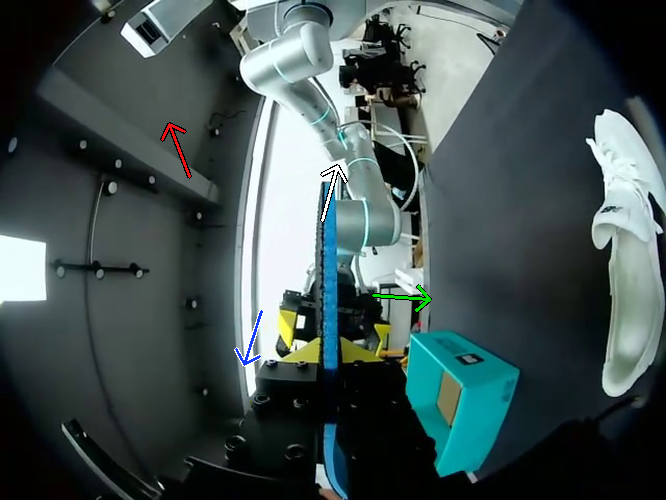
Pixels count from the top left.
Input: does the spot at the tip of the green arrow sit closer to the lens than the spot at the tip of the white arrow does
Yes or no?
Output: Yes
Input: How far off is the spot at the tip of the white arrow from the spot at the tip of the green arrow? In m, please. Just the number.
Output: 2.83
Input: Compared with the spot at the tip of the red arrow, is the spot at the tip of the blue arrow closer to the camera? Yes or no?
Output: No
